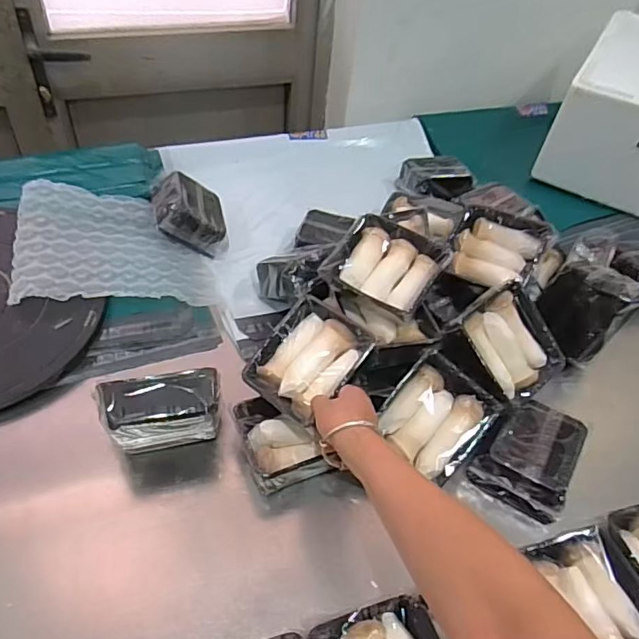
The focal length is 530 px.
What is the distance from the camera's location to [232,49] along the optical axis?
129.2 cm

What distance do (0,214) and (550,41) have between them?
1345mm

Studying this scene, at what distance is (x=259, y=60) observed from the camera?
1.323 m

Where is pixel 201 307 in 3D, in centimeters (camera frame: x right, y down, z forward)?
(-19.3, -1.8, 86.5)

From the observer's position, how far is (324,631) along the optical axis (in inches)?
19.69

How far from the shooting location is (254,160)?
1.207 meters

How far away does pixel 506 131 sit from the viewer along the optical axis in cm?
129.8

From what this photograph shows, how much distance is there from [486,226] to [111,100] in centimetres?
90.6

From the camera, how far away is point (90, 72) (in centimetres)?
117.4

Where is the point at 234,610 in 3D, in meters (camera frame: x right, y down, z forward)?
(-0.093, 0.317, 0.559)

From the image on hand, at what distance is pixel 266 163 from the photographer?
1.201m

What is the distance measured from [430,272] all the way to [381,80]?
767 millimetres

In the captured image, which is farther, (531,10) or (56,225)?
(531,10)

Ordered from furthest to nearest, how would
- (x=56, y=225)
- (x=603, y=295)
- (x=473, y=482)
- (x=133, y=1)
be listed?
(x=133, y=1)
(x=56, y=225)
(x=603, y=295)
(x=473, y=482)

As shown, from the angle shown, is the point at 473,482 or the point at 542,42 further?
the point at 542,42

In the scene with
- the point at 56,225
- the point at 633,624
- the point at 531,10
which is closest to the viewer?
the point at 633,624

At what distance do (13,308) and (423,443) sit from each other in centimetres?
61.5

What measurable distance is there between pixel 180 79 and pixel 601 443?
1.165 metres

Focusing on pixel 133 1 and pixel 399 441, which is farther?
pixel 133 1

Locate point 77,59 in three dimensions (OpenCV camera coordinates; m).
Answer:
(-0.507, -0.541, 1.141)

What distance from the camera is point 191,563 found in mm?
597

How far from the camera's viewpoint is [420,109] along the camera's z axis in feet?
4.568

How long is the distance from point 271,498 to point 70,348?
14.60 inches
